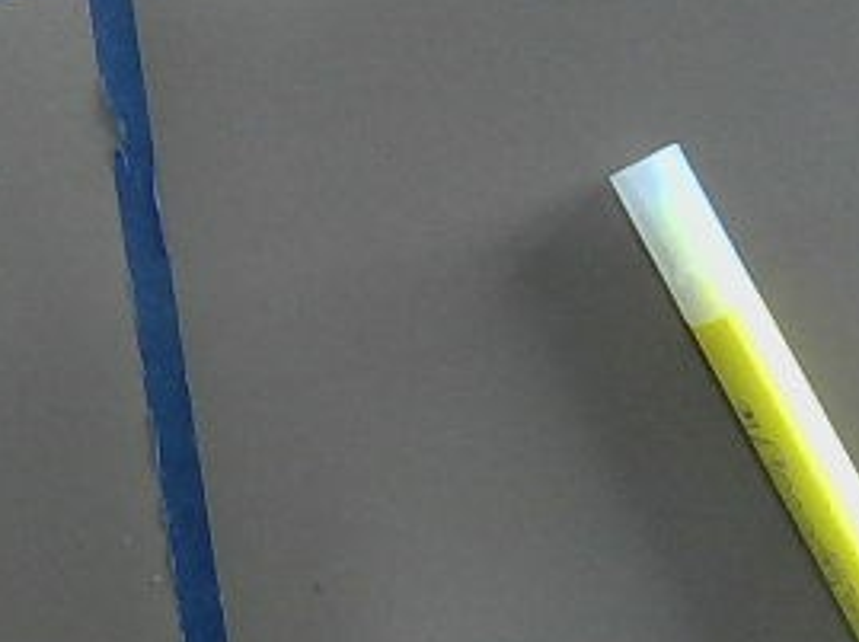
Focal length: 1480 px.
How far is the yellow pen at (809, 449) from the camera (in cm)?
28.8
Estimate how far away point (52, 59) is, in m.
0.337
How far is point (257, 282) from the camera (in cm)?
32.8
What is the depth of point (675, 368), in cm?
31.4
